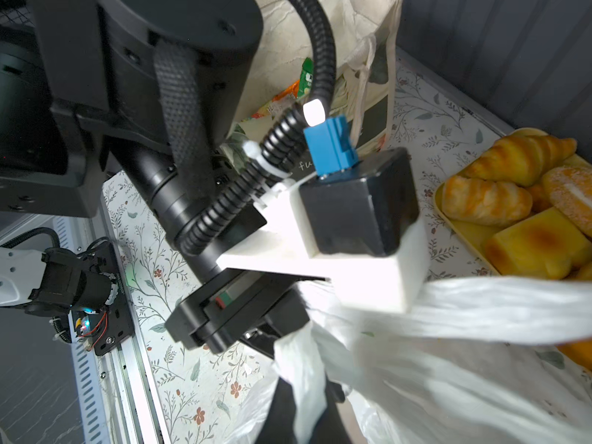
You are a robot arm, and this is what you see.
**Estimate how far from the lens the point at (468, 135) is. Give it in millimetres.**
Its depth is about 435 mm.

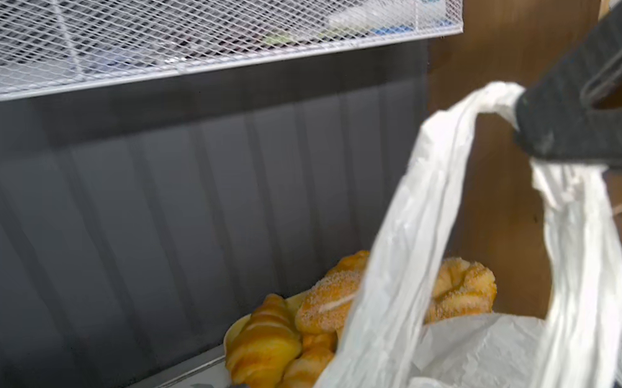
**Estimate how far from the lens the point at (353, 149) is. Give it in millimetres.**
Its depth is about 567 mm.

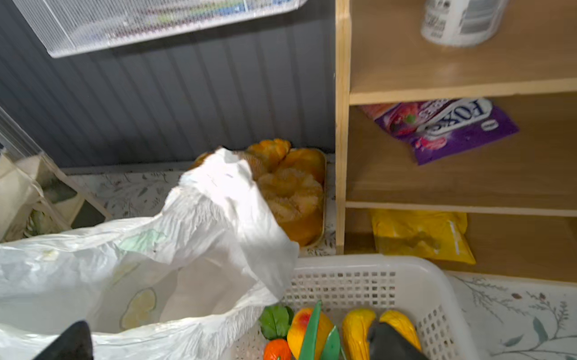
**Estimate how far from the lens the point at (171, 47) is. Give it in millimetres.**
Its depth is about 521 mm.

